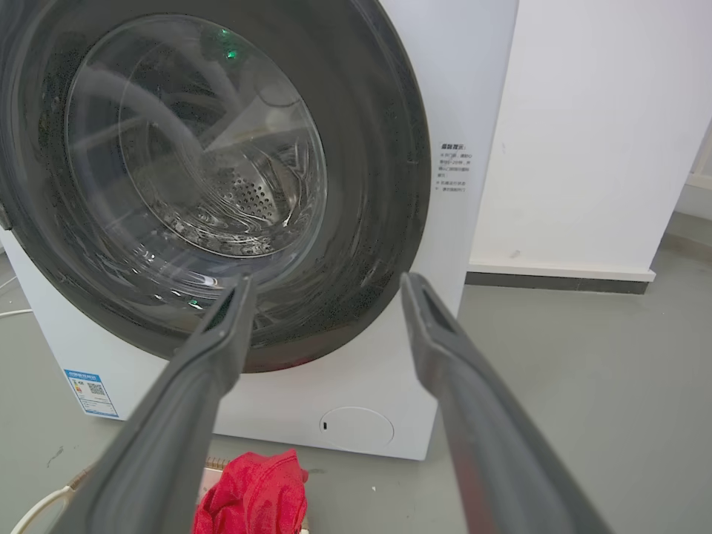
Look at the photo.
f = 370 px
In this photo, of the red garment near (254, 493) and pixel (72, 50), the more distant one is the red garment near (254, 493).
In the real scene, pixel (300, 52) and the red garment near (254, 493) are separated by 47 cm, point to point.
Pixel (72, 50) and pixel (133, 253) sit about 23 cm from each other.
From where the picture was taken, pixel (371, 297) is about 39 cm away.
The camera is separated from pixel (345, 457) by 61 cm.
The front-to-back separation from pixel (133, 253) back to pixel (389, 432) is 11 cm.
